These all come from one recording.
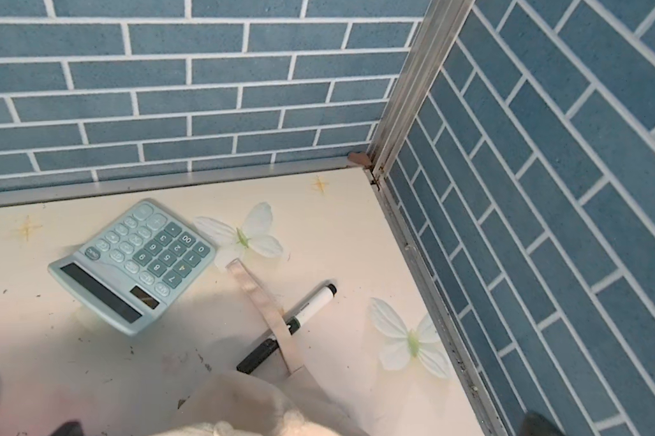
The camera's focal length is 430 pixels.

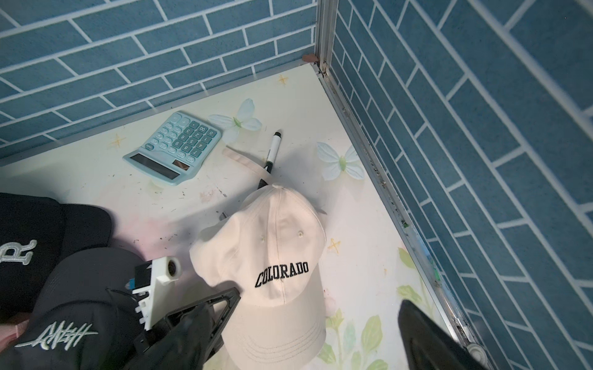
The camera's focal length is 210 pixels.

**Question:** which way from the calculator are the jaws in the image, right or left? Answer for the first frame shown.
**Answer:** right

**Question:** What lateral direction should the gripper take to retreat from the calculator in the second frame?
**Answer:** right

